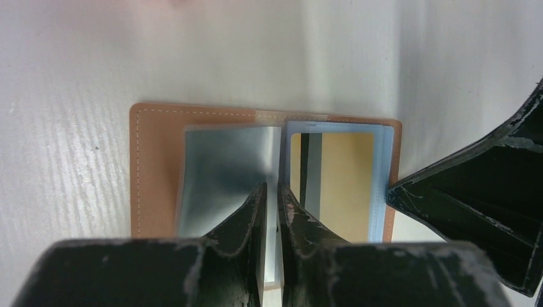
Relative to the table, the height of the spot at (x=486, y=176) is 6.4 cm.
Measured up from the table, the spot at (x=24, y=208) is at 0.0 cm.
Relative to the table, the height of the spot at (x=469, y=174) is 5.7 cm.
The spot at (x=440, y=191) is 4.2 cm above the table.
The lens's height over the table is 14.4 cm.
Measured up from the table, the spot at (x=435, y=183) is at 4.0 cm.
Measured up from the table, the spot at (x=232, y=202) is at 0.0 cm.
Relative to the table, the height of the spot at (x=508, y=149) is 7.3 cm.
